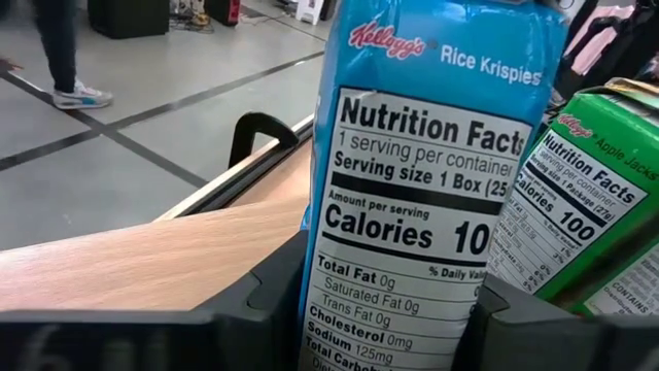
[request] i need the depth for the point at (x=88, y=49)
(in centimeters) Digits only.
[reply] 245.5
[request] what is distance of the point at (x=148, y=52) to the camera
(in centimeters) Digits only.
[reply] 273.6
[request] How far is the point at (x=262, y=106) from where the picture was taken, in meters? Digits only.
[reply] 2.576
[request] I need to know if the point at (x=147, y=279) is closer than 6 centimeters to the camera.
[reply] No
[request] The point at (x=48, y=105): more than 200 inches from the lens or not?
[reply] No
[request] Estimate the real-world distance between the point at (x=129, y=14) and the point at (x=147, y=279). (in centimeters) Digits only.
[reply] 341.7
